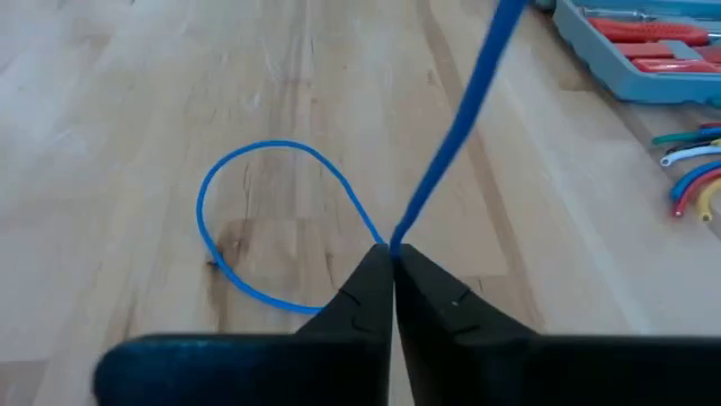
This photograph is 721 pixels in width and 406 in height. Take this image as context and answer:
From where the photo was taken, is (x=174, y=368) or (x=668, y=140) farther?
(x=668, y=140)

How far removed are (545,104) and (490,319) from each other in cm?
22.3

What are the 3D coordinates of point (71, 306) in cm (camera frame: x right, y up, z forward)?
(-10.6, -3.9, 13.4)

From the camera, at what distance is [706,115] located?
25.0 centimetres

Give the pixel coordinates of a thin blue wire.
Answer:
(452,134)

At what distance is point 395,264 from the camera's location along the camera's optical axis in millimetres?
91

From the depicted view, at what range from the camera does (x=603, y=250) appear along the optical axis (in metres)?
0.173

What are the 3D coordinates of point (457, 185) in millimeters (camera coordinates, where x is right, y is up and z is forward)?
(52, 8, 190)

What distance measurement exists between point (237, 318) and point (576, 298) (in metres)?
0.141

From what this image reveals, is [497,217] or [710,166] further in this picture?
[710,166]

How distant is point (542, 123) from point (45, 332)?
0.266 meters

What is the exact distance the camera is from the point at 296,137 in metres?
0.200

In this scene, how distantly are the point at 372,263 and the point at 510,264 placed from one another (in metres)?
0.099

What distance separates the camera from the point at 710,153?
220 millimetres

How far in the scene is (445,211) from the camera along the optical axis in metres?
0.178

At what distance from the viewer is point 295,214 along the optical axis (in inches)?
6.64

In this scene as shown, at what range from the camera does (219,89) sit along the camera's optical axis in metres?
0.219
